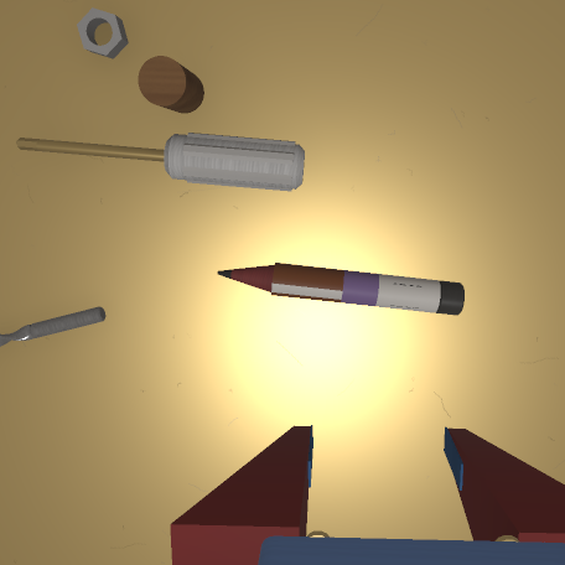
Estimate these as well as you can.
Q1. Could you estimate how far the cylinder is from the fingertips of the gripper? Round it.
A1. 7 inches

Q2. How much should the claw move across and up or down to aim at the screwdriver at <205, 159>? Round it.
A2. 3 inches to the left; 3 inches up

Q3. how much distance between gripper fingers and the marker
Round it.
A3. 5 inches

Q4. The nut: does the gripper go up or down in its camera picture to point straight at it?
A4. up

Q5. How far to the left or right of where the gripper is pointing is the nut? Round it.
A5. 5 inches to the left

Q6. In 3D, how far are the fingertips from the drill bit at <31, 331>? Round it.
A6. 8 inches

